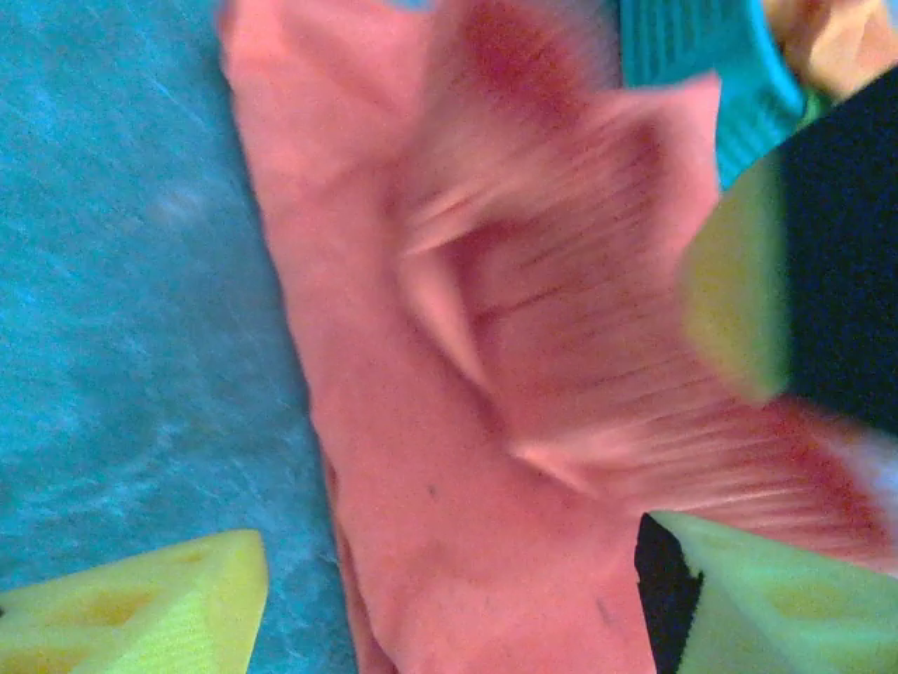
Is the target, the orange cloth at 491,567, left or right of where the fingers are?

right

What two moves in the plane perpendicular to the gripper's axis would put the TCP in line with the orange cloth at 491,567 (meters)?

0.018 m to the right / 0.113 m down

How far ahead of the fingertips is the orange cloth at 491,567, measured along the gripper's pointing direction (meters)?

0.095 m

